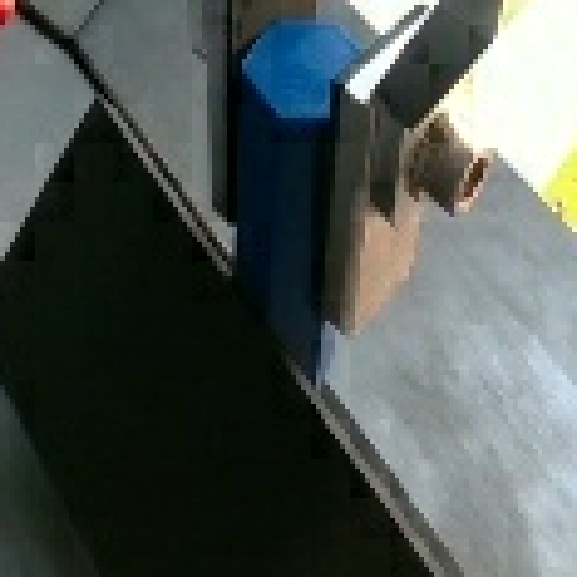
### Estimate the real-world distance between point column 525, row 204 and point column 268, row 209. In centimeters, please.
38.2 cm

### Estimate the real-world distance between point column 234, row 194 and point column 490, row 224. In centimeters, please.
35.4 cm

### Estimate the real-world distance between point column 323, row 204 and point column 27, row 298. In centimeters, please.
7.3 cm

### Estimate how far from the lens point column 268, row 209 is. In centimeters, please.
13.4 cm

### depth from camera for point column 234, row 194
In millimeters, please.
142 mm

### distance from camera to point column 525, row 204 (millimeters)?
485 mm

